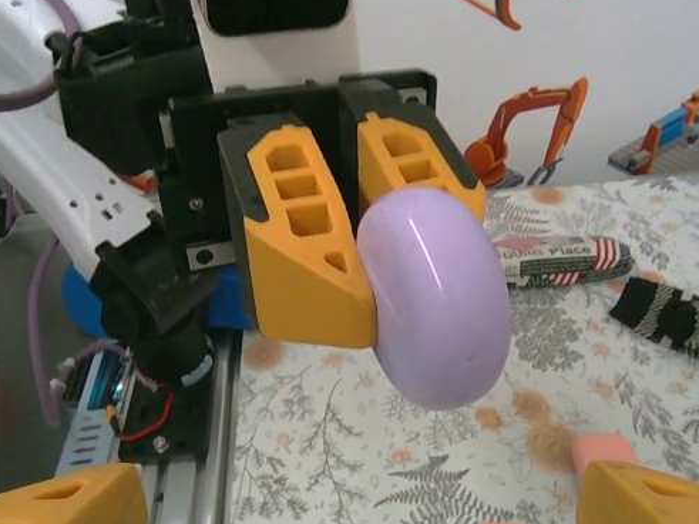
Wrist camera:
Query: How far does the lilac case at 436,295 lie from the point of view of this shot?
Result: The camera is 11.0 cm from the lilac case at 436,295.
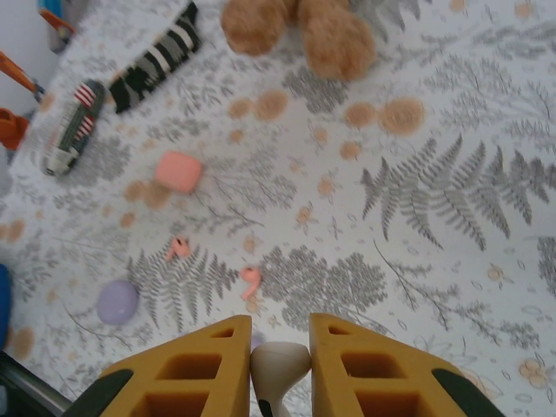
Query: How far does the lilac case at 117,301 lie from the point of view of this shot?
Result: The camera is 37.2 cm from the lilac case at 117,301.
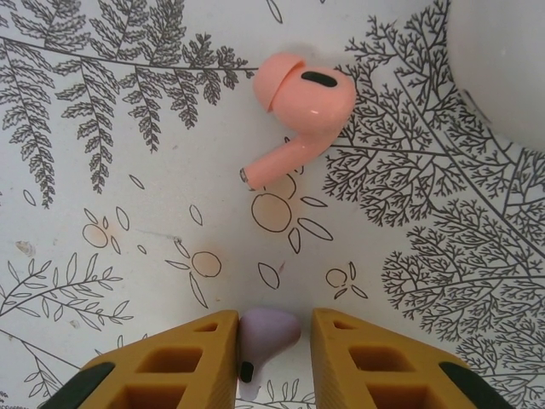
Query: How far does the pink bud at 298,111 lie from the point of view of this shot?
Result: The camera is 6.7 cm from the pink bud at 298,111.
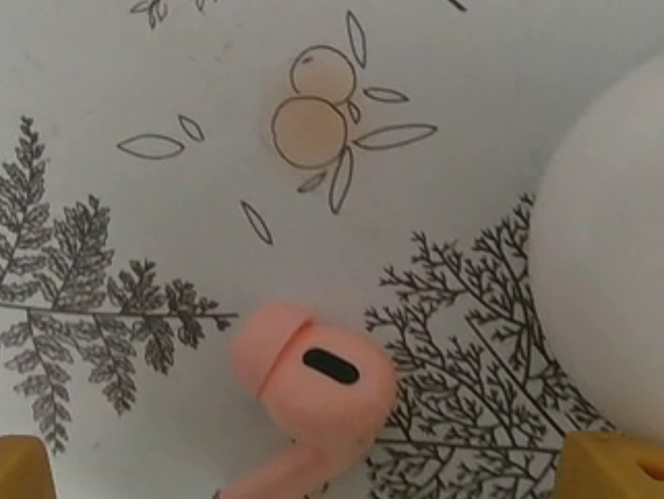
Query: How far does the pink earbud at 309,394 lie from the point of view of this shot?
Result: The camera is 10.0 cm from the pink earbud at 309,394.
